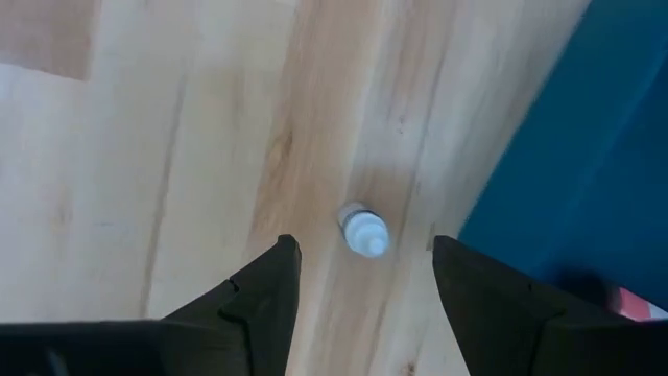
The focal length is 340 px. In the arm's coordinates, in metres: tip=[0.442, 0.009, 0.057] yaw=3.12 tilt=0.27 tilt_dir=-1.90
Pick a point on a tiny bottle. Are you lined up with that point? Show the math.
Tiny bottle: at (363, 231)
Going straight down, the gripper lands at: (354, 227)
Gap right in the image ≈ 0.003 m
Gap up in the image ≈ -0.001 m
Image right, in the arm's axes = (cos(yaw), sin(yaw)) = (cos(3.12), sin(3.12)) = (-1.000, 0.022)
Image up, in the arm's axes = (-sin(yaw), cos(yaw)) = (-0.022, -1.000)
Move = gap right × image right + gap up × image up = 0.003 × (-1.000, 0.022) + (-0.001) × (-0.022, -1.000) = (-0.003, 0.001) m
Goal = tip + move = (0.442, 0.009) + (-0.003, 0.001) = (0.439, 0.010) m
Length of the move = √((-0.003)² + 0.001²) = 0.003 m
Lined up (within 0.02 m)? 0.003 < 0.02, so yes
